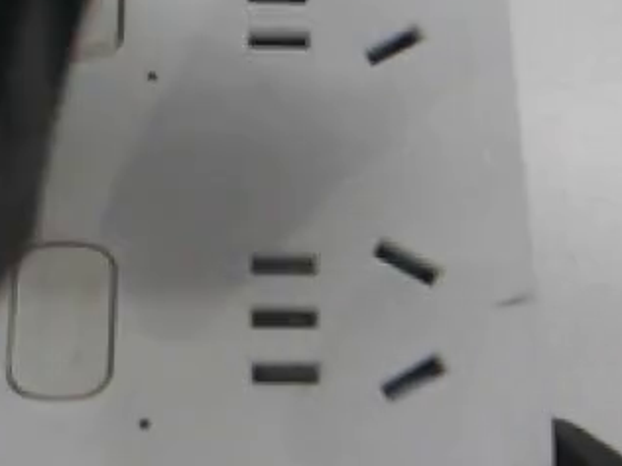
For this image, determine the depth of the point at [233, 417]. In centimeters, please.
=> It's 10.2 centimeters away.
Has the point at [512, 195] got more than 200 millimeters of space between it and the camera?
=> no
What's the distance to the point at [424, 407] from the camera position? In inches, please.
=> Looks like 4.2 inches.
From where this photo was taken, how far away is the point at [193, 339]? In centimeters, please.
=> It's roughly 10.5 centimeters from the lens.
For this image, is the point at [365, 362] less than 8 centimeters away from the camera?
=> no
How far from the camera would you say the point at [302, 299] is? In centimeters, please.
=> It's 10.8 centimeters away.
